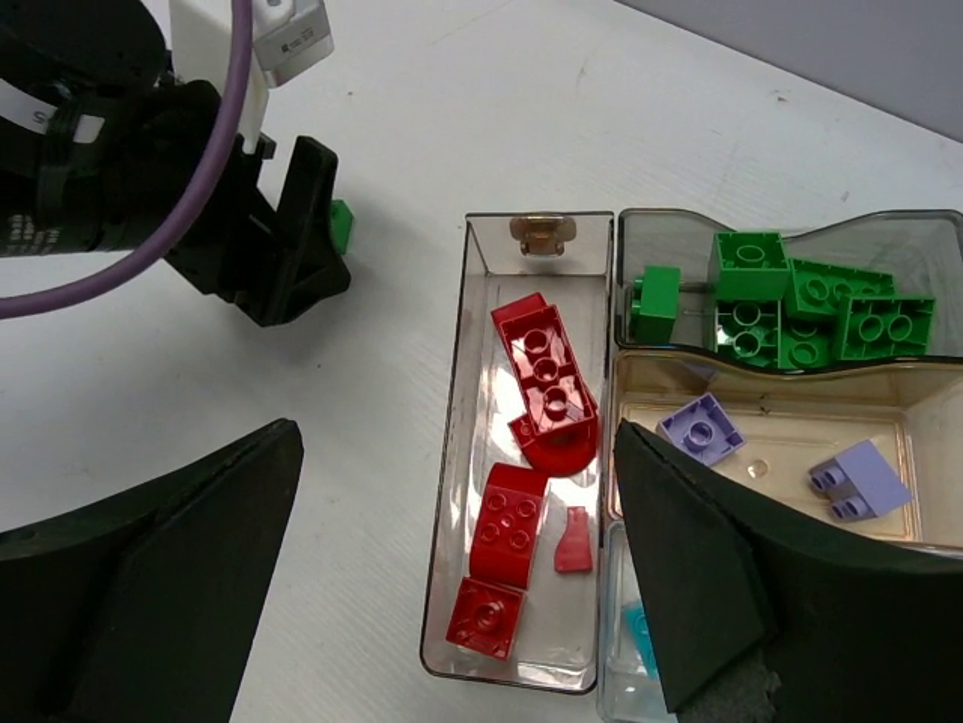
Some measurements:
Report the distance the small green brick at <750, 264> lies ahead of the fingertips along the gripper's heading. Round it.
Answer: 14 centimeters
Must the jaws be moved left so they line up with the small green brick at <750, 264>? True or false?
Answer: false
